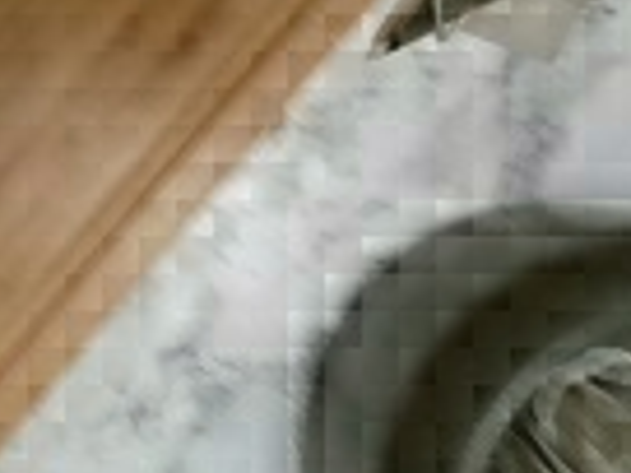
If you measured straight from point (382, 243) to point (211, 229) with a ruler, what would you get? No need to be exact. 56 millimetres
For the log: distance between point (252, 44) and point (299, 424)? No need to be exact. 123 millimetres
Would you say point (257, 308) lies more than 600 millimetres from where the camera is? no
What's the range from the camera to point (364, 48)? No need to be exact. 462 millimetres
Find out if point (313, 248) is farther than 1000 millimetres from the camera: no
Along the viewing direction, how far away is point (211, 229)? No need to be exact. 458 millimetres
